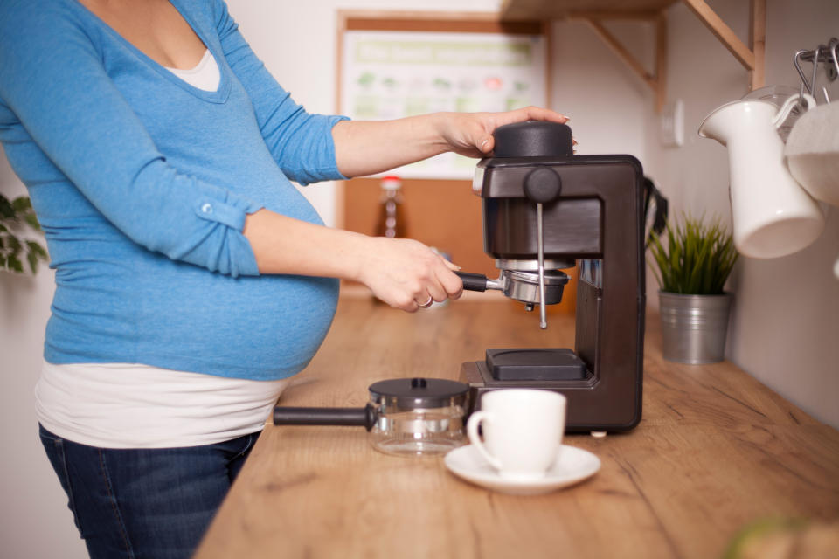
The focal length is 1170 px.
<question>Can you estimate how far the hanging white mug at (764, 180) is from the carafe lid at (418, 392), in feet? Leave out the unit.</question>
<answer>1.3</answer>
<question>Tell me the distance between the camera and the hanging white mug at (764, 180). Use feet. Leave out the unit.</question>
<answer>3.5</answer>
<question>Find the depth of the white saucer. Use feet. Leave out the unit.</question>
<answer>3.5</answer>
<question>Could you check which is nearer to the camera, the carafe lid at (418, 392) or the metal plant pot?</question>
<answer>carafe lid</answer>
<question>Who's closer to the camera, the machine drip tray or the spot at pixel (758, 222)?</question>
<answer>spot at pixel (758, 222)</answer>
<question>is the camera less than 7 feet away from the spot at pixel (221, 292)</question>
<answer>Yes</answer>
